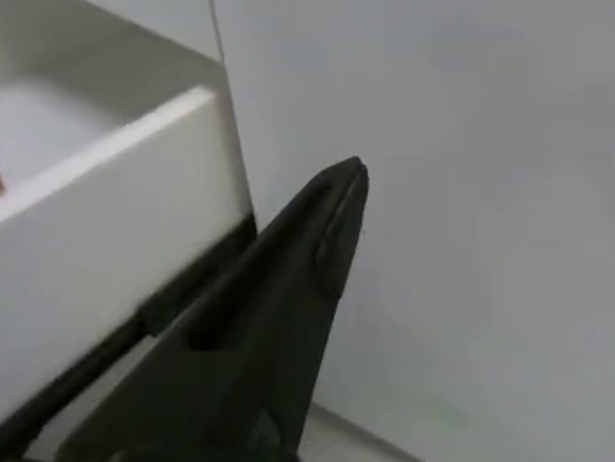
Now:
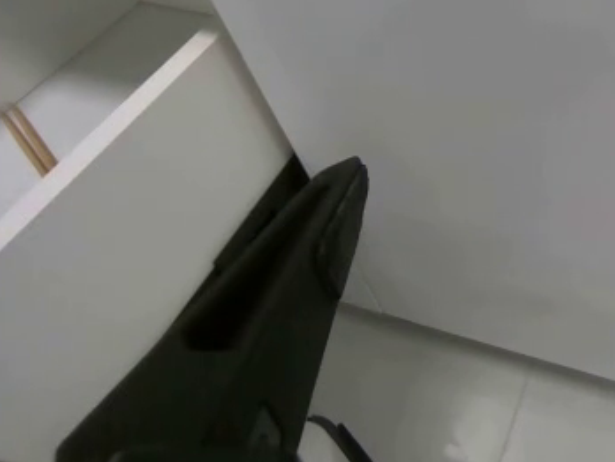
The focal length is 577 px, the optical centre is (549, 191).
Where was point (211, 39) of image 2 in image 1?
[209, 97]
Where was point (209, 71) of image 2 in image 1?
[198, 126]
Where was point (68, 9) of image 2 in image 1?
[60, 19]
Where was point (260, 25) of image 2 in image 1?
[266, 102]
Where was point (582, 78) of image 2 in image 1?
[553, 227]
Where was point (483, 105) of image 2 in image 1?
[456, 225]
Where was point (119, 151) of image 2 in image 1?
[86, 187]
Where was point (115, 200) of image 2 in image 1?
[63, 234]
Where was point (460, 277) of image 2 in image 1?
[381, 372]
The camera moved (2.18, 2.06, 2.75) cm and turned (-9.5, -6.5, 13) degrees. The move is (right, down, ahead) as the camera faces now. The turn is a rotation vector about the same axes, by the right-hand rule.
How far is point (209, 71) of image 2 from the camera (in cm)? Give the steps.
Same point in image 1: (198, 126)
Lens distortion: small
Corrected for the turn = (198, 126) rotated by (9.5, 6.5, -13) degrees = (260, 106)
Parallax in x = 260 - 209 = 51 px
Pixels from centre = 260 - 549 = -289 px
Depth = (focal length * move right - pixels from centre * move ahead) / parallax = (577 * 2.18 - (-289) * 2.75) / 51 = (1257.86 - (-794.75)) / 51 = 2052.61 / 51 = 40.2 cm
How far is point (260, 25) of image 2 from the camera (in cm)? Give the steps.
Same point in image 1: (266, 102)
Lens distortion: small
Corrected for the turn = (266, 102) rotated by (9.5, 6.5, -13) degrees = (313, 67)
Parallax in x = 313 - 260 = 53 px
Pixels from centre = 313 - 549 = -236 px
Depth = (focal length * move right - pixels from centre * move ahead) / parallax = (577 * 2.18 - (-236) * 2.75) / 53 = (1257.86 - (-649)) / 53 = 1906.86 / 53 = 36.0 cm
